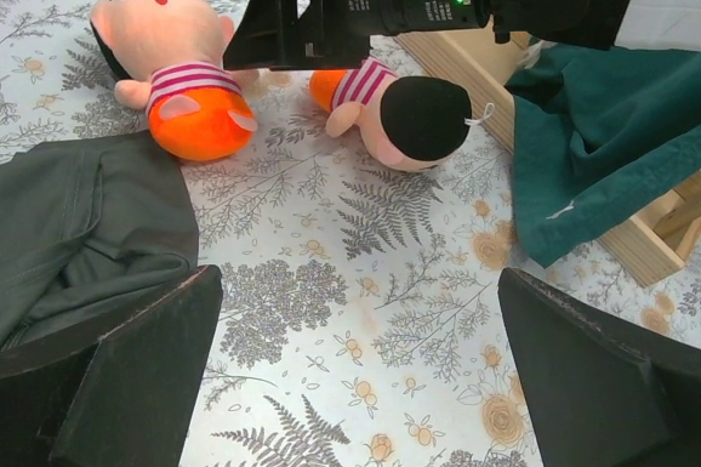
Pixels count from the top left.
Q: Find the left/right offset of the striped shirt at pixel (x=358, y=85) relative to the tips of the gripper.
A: 0.6 centimetres left
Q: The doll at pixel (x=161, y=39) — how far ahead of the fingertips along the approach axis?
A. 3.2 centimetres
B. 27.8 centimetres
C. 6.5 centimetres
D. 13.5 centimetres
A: B
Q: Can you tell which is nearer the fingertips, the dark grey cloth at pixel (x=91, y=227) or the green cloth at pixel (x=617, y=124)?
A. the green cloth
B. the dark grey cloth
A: B
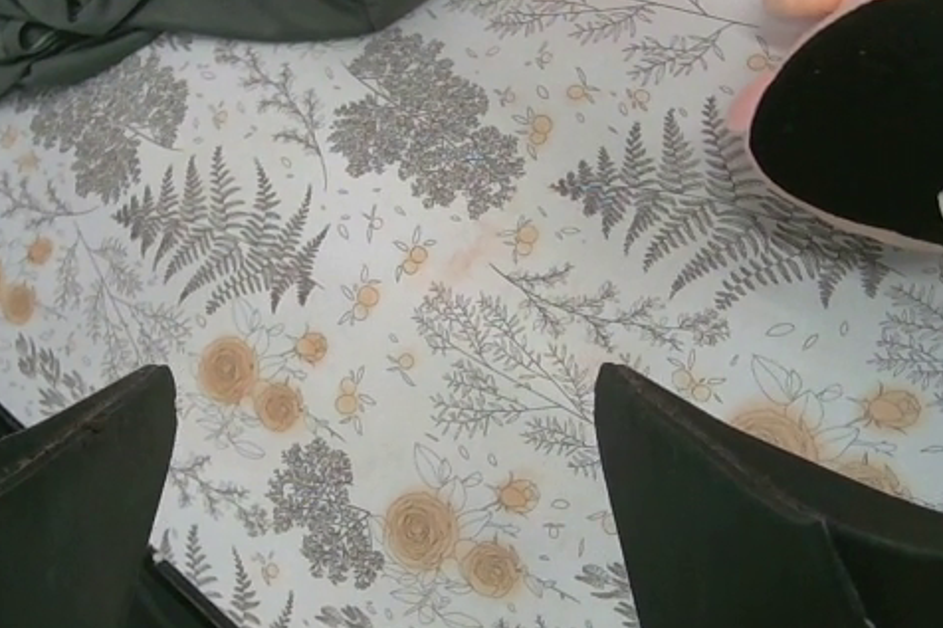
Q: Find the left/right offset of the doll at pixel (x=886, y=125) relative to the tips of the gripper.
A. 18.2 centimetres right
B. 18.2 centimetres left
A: A
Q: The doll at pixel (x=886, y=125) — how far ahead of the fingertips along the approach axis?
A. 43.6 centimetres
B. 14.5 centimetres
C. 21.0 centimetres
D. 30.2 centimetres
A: B
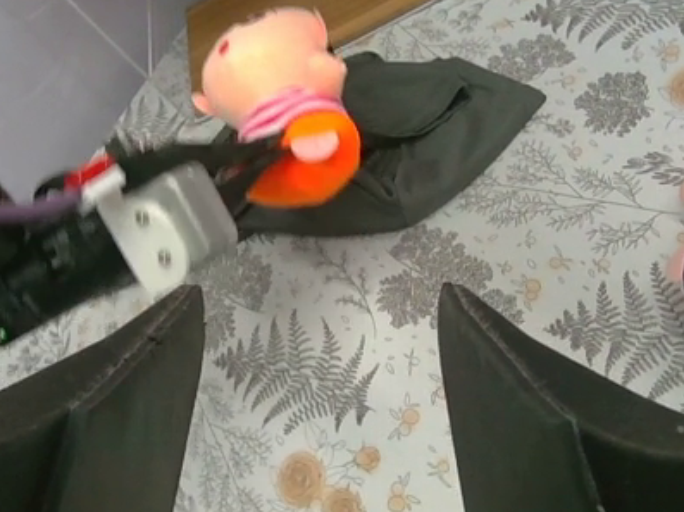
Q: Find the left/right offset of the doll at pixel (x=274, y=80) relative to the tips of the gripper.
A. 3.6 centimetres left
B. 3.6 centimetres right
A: A
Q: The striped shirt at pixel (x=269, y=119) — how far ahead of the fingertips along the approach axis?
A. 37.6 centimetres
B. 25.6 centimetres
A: B
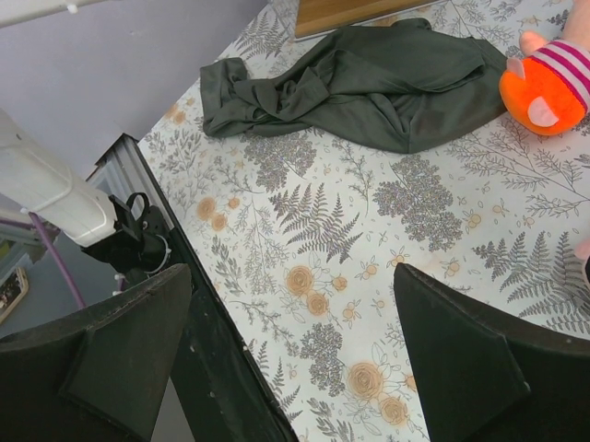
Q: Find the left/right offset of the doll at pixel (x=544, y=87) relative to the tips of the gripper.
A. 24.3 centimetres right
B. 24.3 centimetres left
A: A
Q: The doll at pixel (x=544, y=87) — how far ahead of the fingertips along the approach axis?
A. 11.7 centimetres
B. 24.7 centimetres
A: B
